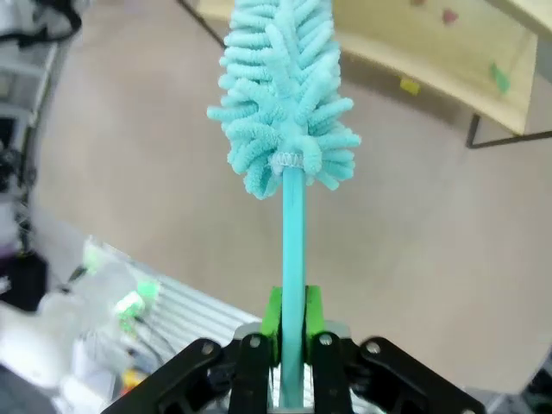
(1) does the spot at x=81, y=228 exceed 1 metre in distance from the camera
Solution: No
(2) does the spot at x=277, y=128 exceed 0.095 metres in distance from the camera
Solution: Yes
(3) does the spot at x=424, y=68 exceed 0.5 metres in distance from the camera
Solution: No
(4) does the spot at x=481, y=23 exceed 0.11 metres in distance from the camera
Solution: Yes
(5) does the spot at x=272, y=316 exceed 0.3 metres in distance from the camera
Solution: No
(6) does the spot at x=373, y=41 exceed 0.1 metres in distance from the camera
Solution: Yes
